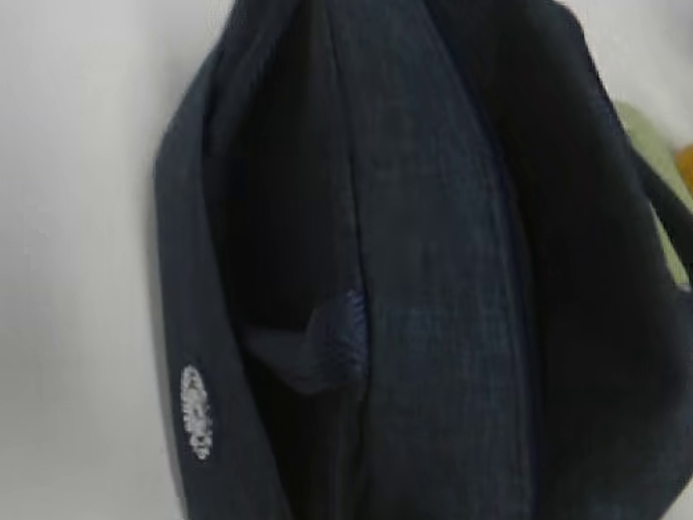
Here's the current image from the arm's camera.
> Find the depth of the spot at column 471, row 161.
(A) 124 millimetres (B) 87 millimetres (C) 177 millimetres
(C) 177 millimetres
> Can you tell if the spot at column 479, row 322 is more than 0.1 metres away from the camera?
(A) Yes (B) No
(A) Yes
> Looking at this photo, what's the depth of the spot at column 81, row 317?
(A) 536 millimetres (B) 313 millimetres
(B) 313 millimetres
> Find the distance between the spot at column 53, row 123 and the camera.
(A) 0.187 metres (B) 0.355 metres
(B) 0.355 metres
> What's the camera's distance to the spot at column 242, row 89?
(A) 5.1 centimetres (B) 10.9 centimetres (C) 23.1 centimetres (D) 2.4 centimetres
(C) 23.1 centimetres
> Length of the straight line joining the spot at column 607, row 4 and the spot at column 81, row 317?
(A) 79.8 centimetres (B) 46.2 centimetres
(B) 46.2 centimetres
